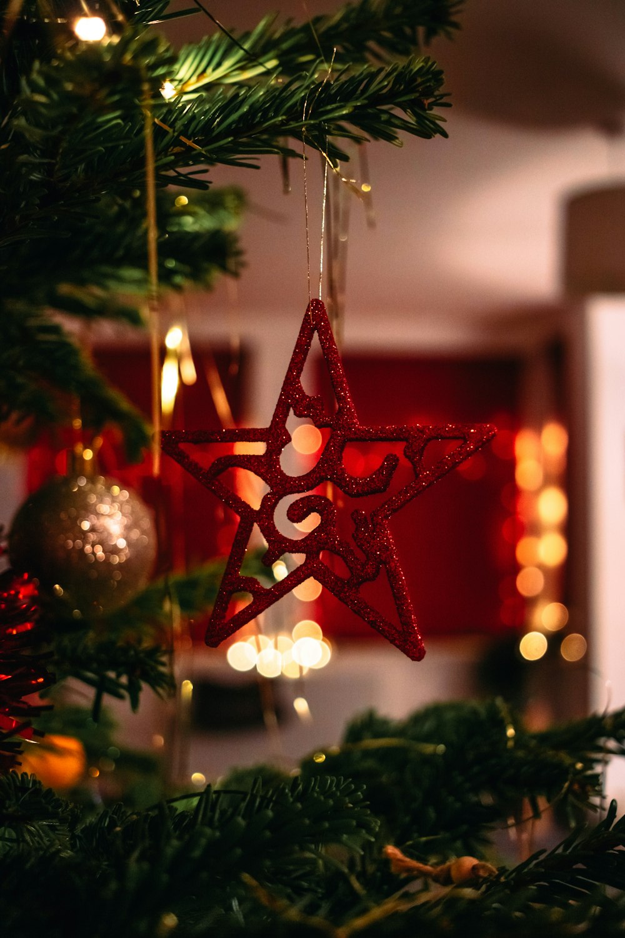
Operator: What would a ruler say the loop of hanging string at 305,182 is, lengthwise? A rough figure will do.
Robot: 8 centimetres
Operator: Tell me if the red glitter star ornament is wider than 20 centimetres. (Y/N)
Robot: N
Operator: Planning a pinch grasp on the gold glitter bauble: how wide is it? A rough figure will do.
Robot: 5 centimetres
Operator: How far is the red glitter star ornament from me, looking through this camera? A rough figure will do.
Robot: 38 centimetres
